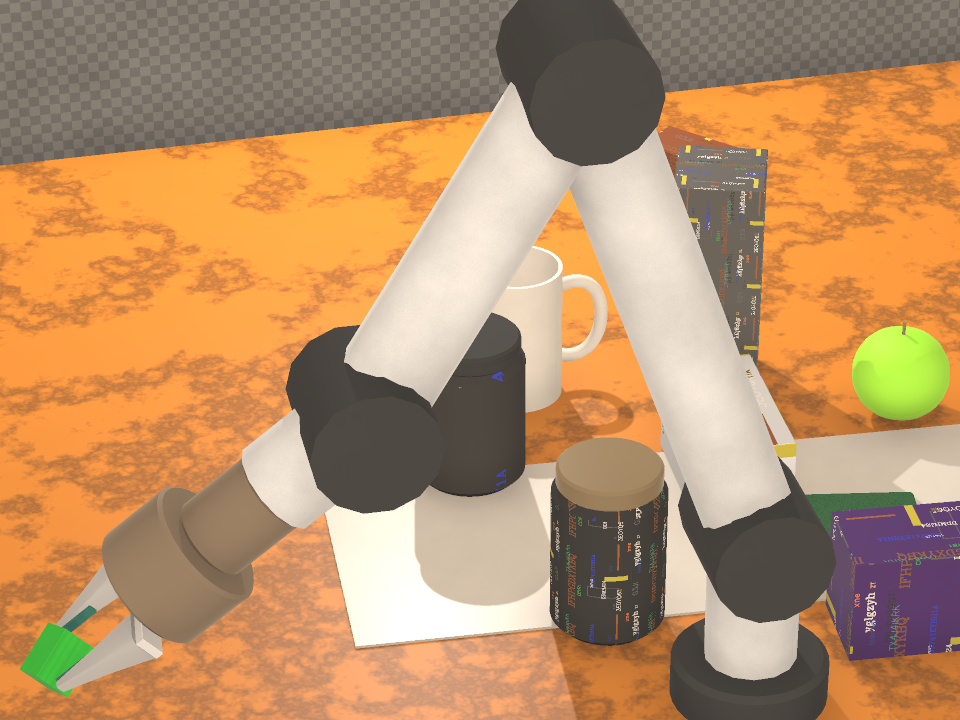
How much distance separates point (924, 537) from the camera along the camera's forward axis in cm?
201.0

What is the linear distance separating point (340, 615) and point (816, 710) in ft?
1.099

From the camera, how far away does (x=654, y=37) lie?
9.028 feet

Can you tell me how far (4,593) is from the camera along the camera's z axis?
2.094 meters

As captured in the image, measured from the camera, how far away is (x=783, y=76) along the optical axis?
280.4cm

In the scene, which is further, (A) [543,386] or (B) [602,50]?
(A) [543,386]

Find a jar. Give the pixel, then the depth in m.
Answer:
(484, 414), 2.153 m

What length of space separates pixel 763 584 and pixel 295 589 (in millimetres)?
366

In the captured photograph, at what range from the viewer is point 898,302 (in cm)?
244.2

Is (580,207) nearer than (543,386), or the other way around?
(580,207)

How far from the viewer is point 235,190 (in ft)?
8.587

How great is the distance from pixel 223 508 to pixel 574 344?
652 millimetres

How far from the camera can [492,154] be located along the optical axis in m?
1.721

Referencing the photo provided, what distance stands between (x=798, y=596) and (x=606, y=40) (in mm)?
414

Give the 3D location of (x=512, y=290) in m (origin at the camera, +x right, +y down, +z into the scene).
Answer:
(0.024, -0.051, 2.244)

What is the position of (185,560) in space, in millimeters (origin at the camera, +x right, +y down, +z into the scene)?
(-172, 117, 1778)

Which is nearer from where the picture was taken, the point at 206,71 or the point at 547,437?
the point at 547,437

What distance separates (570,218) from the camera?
2.570 m
